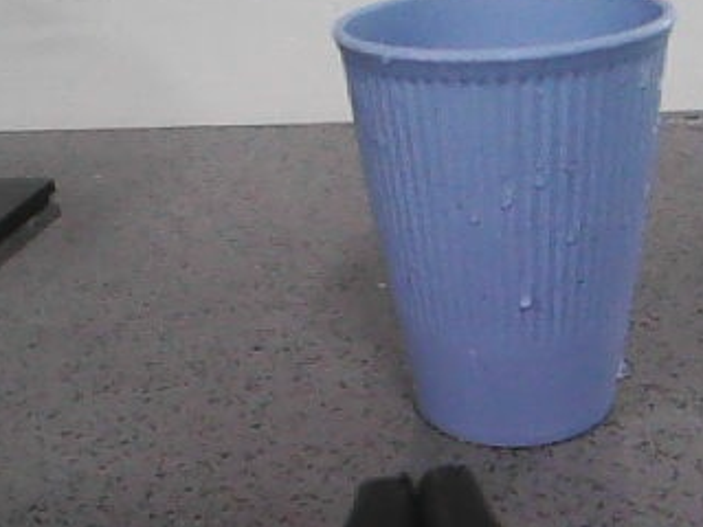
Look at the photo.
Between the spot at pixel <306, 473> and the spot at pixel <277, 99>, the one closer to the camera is the spot at pixel <306, 473>.
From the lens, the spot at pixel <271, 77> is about 0.57 m away.
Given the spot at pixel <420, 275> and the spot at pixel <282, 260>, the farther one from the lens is the spot at pixel <282, 260>.
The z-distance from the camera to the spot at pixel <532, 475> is 0.27 m.
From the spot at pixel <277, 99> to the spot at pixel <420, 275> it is 0.33 m.
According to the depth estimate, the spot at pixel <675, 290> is 0.36 m from the camera.
